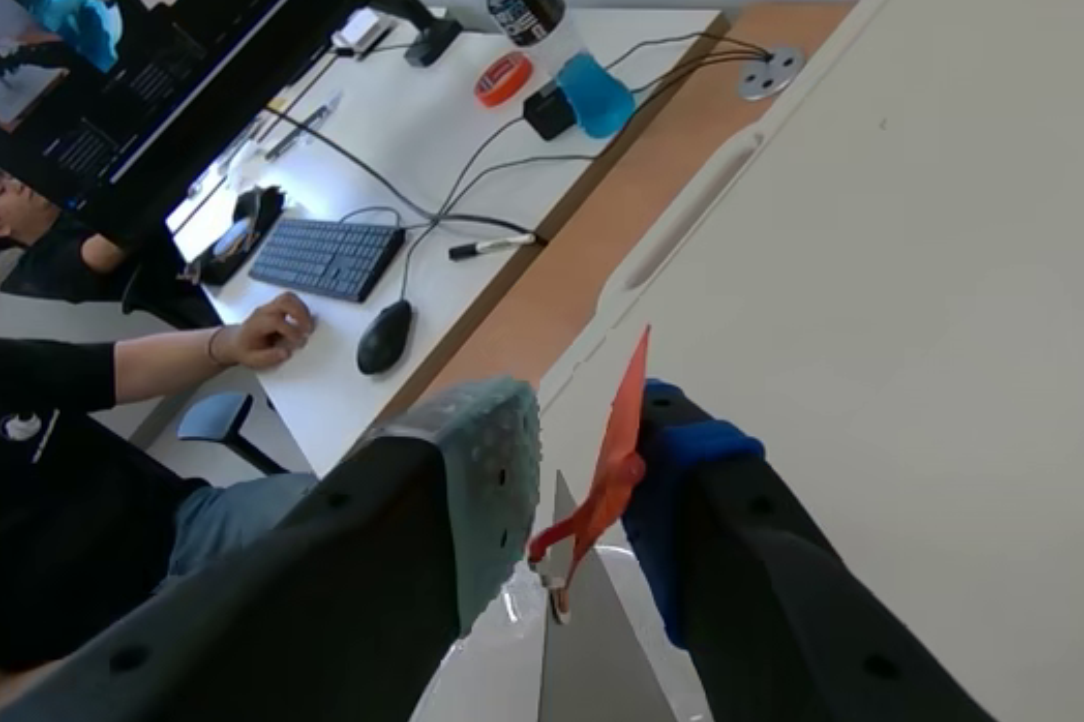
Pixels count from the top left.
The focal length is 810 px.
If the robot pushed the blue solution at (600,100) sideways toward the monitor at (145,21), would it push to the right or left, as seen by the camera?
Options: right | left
left

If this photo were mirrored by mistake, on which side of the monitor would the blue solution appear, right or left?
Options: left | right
left

